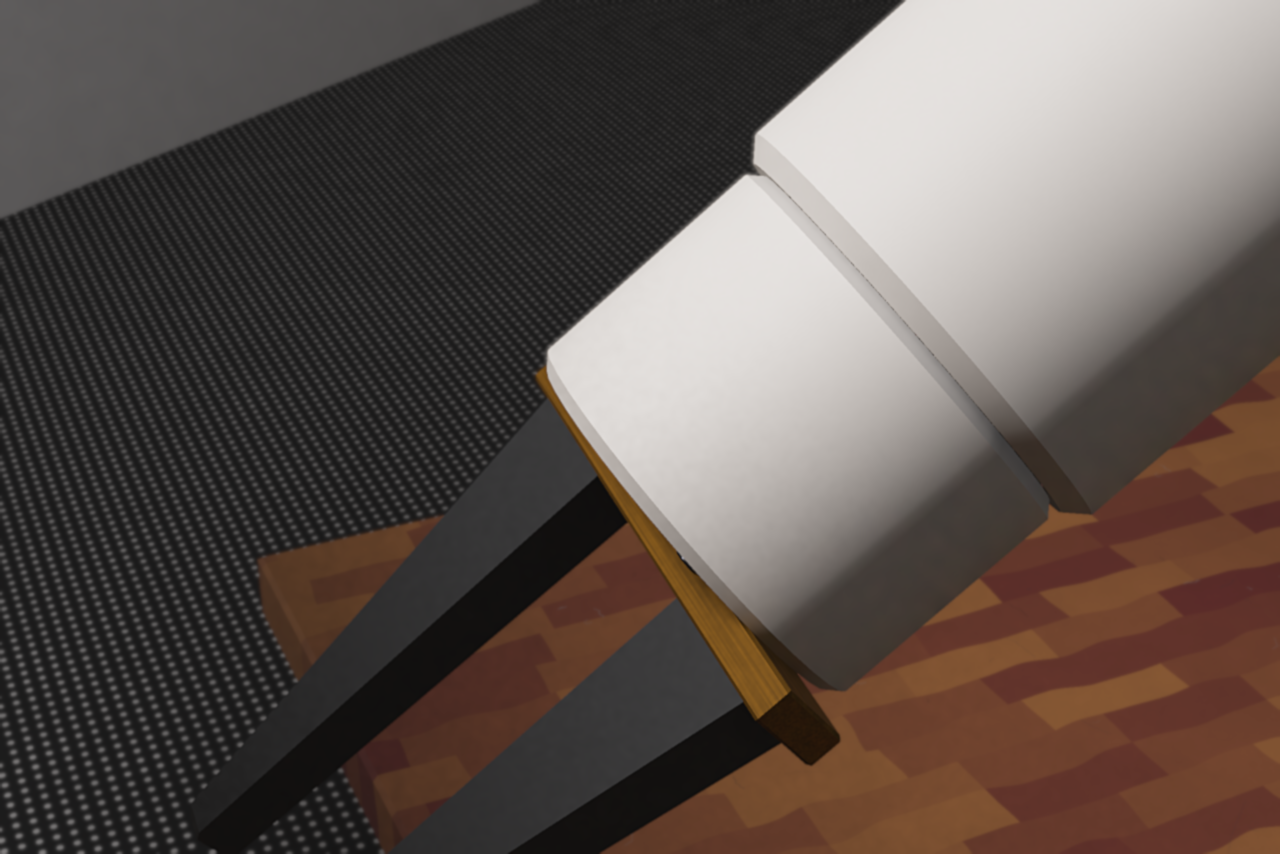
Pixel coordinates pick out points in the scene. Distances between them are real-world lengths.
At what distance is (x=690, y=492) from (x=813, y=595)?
0.022m

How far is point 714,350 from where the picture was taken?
263 mm

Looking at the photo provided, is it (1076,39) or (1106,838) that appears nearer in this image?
(1076,39)

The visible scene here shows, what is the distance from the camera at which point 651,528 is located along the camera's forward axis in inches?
11.30

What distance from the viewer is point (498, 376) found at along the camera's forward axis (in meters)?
2.232

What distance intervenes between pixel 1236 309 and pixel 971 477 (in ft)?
0.132

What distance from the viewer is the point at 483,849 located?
27.3 centimetres

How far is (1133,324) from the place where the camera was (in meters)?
0.255

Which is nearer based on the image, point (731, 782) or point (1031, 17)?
point (1031, 17)

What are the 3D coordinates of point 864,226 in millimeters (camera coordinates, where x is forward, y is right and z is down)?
(257, 29, -26)

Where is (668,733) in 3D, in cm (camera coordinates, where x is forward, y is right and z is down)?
(26.5, 0.4, 4.0)

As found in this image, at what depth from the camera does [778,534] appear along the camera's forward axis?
26.0 centimetres

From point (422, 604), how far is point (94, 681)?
1.513 meters

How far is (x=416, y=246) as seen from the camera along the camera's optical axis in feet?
8.299

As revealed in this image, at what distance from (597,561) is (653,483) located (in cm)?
55.1

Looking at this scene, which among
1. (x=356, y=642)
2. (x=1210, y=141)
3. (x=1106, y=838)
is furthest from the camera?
(x=1106, y=838)

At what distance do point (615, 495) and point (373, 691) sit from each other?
5.0cm

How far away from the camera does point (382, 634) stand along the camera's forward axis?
311 mm

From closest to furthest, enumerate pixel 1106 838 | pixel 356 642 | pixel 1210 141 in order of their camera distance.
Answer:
1. pixel 1210 141
2. pixel 356 642
3. pixel 1106 838

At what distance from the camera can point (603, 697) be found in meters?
0.276

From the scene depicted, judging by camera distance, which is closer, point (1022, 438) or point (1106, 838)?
point (1022, 438)

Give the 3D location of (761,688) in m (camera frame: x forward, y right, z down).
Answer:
(0.258, 0.016, 0.034)

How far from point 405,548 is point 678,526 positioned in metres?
0.568
